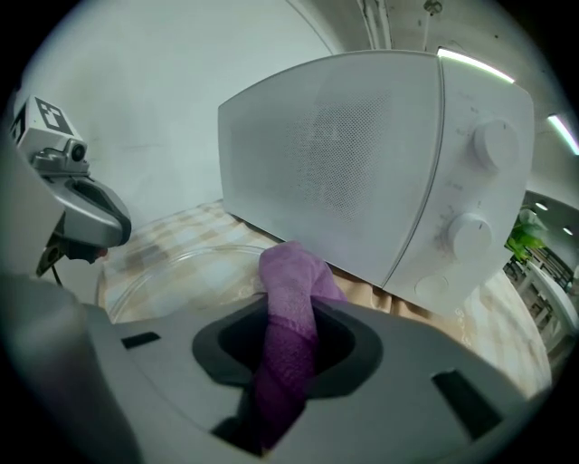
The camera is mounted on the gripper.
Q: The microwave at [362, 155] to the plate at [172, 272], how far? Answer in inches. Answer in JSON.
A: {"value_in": 10.7}
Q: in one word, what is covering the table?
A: tablecloth
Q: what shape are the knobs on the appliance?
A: the knobs are round.
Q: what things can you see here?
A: there's a white microwave, a purple cloth, a clear round dish, a checkered tablecloth, some grippers and a bit of greenery.
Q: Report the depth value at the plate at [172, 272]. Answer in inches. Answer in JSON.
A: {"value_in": 6.1}
